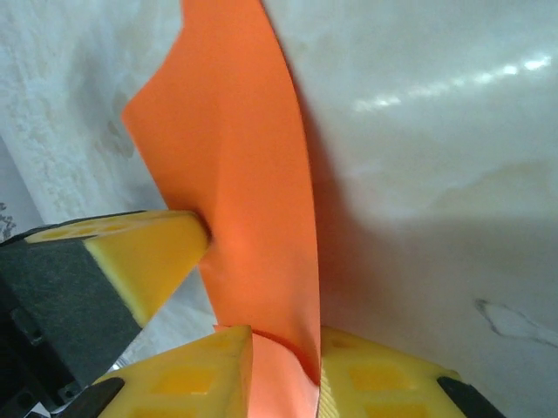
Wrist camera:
Input: What's the z-distance of the paper at pixel (235,157) from the camera? Reply in plain English.
Output: From where the picture was taken, the paper at pixel (235,157) is about 10.2 cm away.
Input: Estimate the real-world distance between pixel (474,383) and the paper at pixel (235,157). Reply in plain English.
Output: A string stretched from pixel (474,383) to the paper at pixel (235,157) would measure 8.2 cm.
Input: How far from the camera would you say pixel (510,344) is? Reply in plain English.
Output: Looking through the camera, pixel (510,344) is about 6.4 cm away.
Input: Pixel (73,86) is how far from the camera? Reply in plain English.
Output: Pixel (73,86) lies at roughly 18.8 cm from the camera.
